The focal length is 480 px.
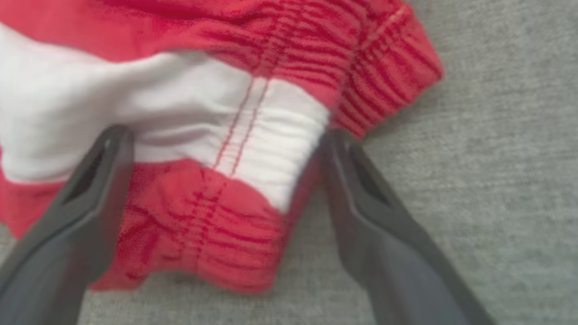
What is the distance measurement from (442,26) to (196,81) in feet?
0.216

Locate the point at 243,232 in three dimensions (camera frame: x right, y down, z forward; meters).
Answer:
(-0.009, 0.013, 0.093)

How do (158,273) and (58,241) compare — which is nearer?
(58,241)

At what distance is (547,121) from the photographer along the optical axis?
103mm

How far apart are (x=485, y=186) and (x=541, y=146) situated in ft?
0.044

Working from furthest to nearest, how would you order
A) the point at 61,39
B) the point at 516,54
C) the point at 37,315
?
1. the point at 516,54
2. the point at 61,39
3. the point at 37,315

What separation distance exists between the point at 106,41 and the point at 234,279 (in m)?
0.054

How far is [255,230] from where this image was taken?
3.67 inches

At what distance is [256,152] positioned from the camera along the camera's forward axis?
0.094 m

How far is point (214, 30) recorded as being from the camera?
0.089 metres

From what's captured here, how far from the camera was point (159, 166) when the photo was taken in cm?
9.9

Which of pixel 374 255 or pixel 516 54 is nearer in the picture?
pixel 374 255

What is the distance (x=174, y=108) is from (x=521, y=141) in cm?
7.0

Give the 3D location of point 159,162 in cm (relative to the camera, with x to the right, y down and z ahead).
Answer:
(-2.8, 0.0, 9.9)

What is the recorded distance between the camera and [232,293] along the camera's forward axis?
11.0cm

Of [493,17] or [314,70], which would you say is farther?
[493,17]

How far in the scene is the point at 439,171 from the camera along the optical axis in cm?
10.6

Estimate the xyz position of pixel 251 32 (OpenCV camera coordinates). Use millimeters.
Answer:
(-7, -26, 92)

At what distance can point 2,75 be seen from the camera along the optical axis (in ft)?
0.302

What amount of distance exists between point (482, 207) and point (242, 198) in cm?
4.6

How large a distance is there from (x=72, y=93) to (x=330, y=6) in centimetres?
5.5

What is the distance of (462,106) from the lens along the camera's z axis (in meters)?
0.110

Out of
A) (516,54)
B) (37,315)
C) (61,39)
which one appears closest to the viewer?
(37,315)
